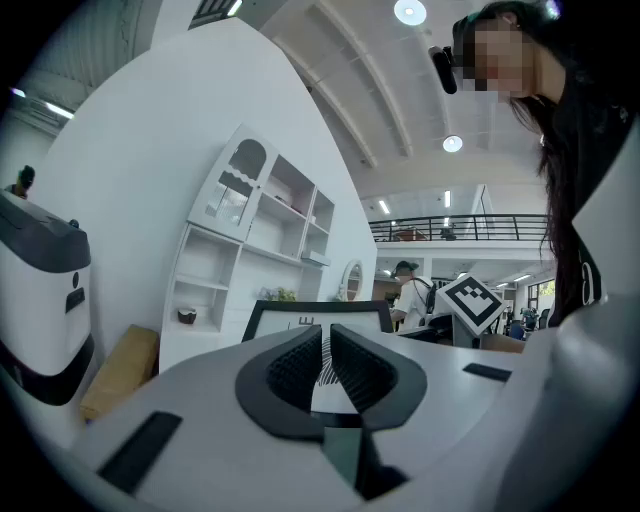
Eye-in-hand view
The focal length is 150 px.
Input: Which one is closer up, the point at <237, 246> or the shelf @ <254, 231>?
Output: The point at <237, 246> is nearer.
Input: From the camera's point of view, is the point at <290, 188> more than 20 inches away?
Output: Yes.
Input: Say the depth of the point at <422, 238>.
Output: Estimated at 175.2 inches.
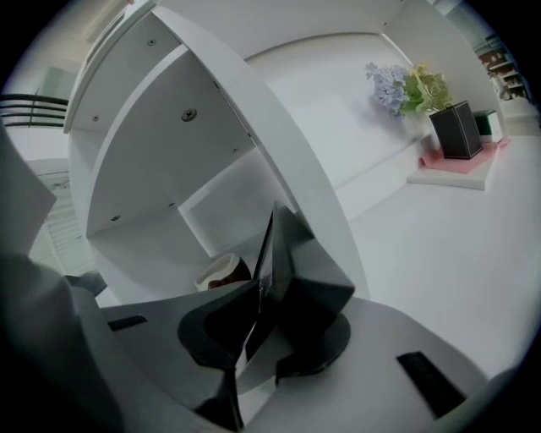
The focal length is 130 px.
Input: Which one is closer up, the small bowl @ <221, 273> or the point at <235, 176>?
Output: The small bowl @ <221, 273> is nearer.
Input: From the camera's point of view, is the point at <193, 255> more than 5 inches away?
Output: Yes.
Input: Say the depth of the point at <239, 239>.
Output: Estimated at 12.8 inches.
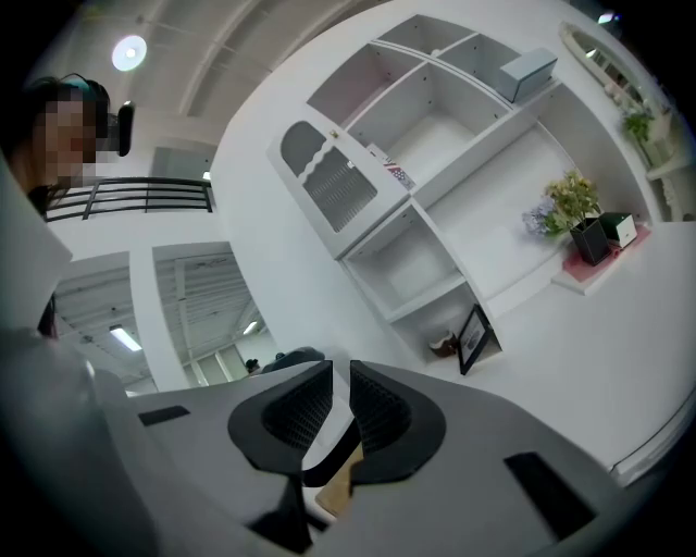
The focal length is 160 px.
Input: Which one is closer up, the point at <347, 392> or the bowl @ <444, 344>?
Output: The bowl @ <444, 344> is nearer.
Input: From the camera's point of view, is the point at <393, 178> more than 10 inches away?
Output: Yes.
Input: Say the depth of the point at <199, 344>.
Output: Estimated at 153.6 inches.
